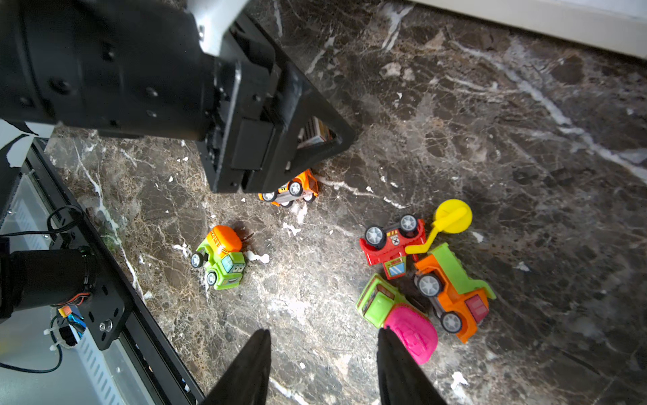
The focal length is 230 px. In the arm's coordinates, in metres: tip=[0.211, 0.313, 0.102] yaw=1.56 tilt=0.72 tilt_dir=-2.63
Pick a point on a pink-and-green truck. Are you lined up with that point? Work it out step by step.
Pink-and-green truck: pixel (395, 315)
Where the gripper would land if lowered straight down: (362, 299)
Offset right in the image: about 0.024 m
Offset up in the image: about -0.004 m
Image right, in the arm's axes = (cos(yaw), sin(yaw)) = (cos(1.56), sin(1.56)) = (0.011, 1.000)
Image up, in the arm's axes = (-sin(yaw), cos(yaw)) = (-1.000, 0.011)
Move = offset right * image right + offset up * image up = 0.024 * (0.011, 1.000) + (-0.004) * (-1.000, 0.011) = (0.004, 0.024) m
Goal = tip + move = (0.211, 0.313) + (0.004, 0.024) = (0.215, 0.337) m
Length of the move = sqrt(0.004^2 + 0.024^2) = 0.024 m
Lined up (within 0.02 m)? 0.024 >= 0.02, so no
